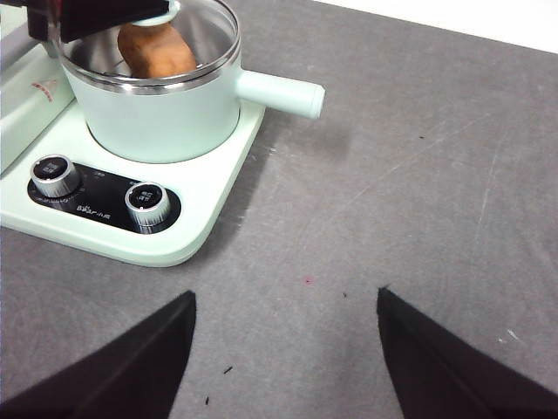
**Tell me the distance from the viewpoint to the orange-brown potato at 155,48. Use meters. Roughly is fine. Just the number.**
0.34

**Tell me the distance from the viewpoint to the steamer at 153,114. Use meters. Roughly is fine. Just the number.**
0.33

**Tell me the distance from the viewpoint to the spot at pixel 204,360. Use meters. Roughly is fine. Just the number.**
0.33

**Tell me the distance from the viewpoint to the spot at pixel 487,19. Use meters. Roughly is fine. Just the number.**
0.65

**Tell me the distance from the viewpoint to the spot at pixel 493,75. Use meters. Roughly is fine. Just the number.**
0.61

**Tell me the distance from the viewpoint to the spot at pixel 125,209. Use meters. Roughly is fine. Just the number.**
0.34

